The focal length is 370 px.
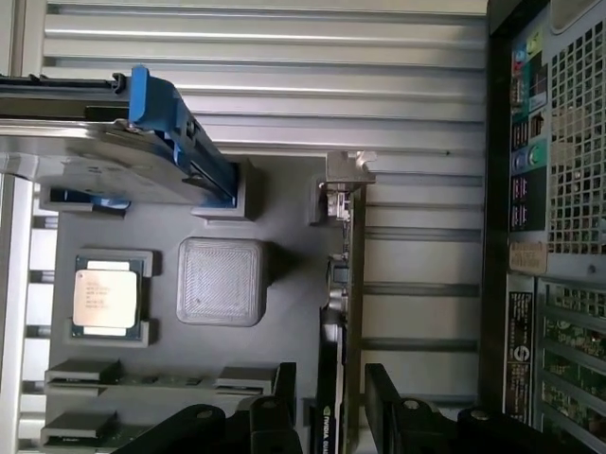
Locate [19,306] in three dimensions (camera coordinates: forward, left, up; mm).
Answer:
(269, 206, -55)

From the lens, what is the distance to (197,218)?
0.264 meters

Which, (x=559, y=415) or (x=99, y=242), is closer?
(x=559, y=415)

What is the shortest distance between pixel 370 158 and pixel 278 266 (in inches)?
5.47

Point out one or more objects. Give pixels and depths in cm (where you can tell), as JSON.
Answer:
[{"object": "processor chip", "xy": [105, 296], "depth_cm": 24.7}, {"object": "grey fixture tray", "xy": [285, 331], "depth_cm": 26.1}, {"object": "gpu", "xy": [352, 274]}]

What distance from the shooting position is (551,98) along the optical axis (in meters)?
0.209

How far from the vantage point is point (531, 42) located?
0.755 feet

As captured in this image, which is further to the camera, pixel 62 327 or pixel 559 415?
pixel 62 327

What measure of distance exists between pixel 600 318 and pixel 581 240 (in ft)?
0.149

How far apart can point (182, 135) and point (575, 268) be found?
19.4cm

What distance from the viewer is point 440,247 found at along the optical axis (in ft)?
0.884

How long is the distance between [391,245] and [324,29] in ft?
0.551

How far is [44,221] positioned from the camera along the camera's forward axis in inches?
10.67

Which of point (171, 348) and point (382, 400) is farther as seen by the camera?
point (171, 348)

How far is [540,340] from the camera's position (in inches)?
9.50

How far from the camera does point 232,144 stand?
27.4 cm

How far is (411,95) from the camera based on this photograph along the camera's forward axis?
274mm

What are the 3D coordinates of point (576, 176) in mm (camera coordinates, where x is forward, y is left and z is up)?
(189, -141, 28)
